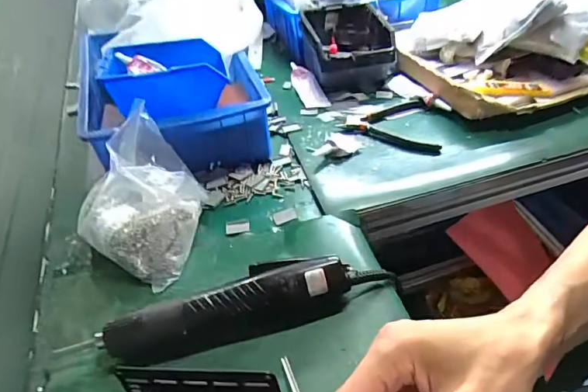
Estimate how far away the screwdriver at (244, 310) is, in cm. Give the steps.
Opposite edges: (60, 353), (376, 271)
Physical size across the line of sight: about 27.4 cm
Apparent size = sqrt((376 - 60)^2 + (353 - 271)^2) = 326 px
Focal length: about 440 px
Depth = focal length * physical size / apparent size = 440 * 27.4 / 326 = 37.0 cm
